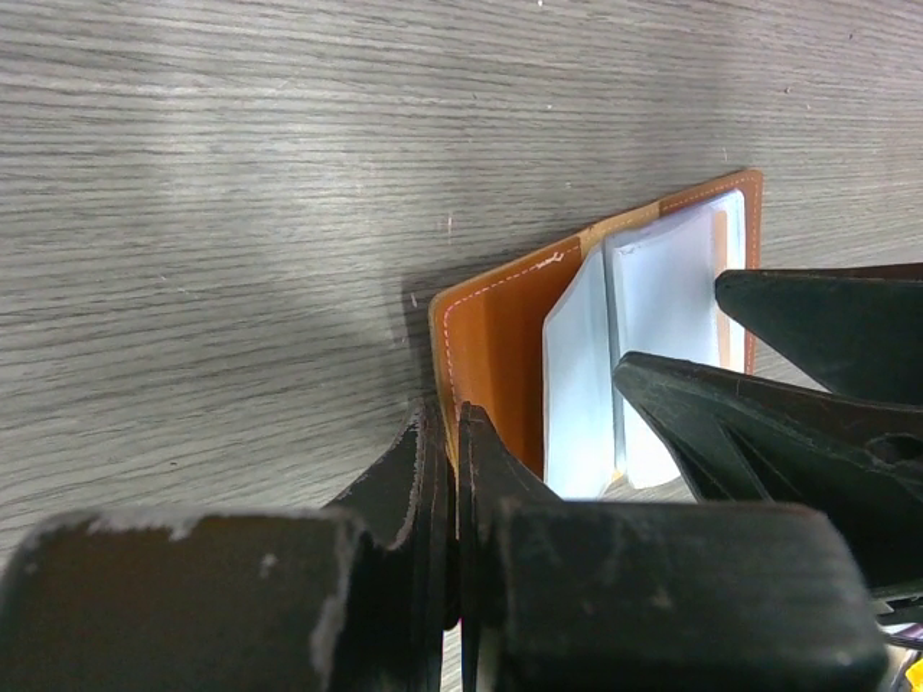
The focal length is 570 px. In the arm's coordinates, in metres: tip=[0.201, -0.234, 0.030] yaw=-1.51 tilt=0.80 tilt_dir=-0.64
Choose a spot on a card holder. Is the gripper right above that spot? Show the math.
Card holder: pixel (488, 317)
Where the gripper would land: (417, 397)
Gap right in the picture ≈ 0.020 m
Gap up in the picture ≈ 0.022 m
Picture right, in the arm's axes = (cos(yaw), sin(yaw)) = (cos(-1.51), sin(-1.51)) = (0.061, -0.998)
Picture up, in the arm's axes = (-sin(yaw), cos(yaw)) = (0.998, 0.061)
Move = gap right × picture right + gap up × picture up = 0.020 × (0.061, -0.998) + 0.022 × (0.998, 0.061) = (0.023, -0.019) m
Goal = tip + move = (0.201, -0.234) + (0.023, -0.019) = (0.224, -0.253) m
Length of the move = √(0.023² + (-0.019)²) = 0.030 m
Lined up (within 0.02 m)? 0.030 ≥ 0.02, so no
